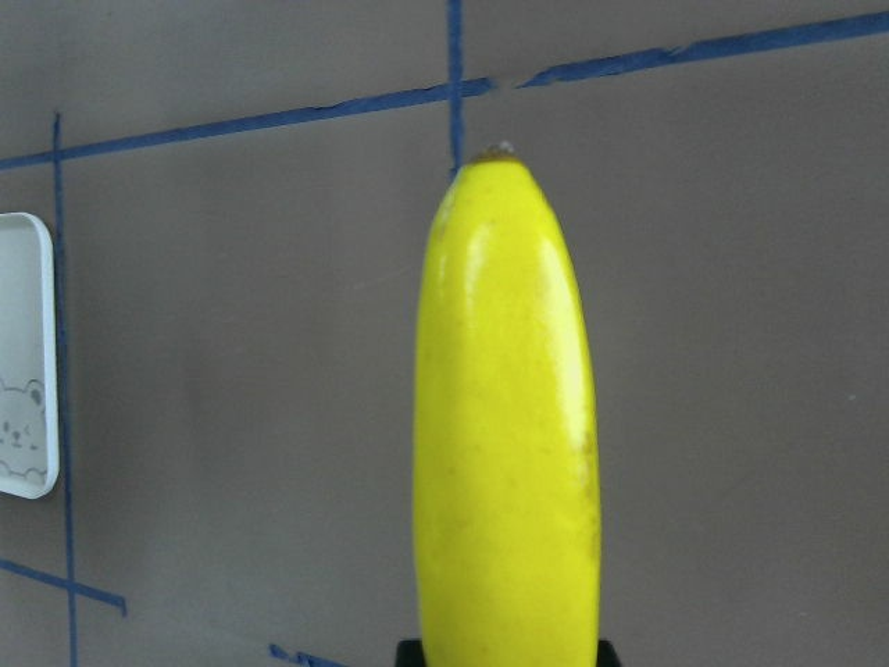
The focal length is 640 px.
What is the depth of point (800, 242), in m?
0.322
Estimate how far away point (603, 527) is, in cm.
37.4
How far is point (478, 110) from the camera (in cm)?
39.6
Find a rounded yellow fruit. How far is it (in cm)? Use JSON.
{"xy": [507, 524], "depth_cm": 11.3}
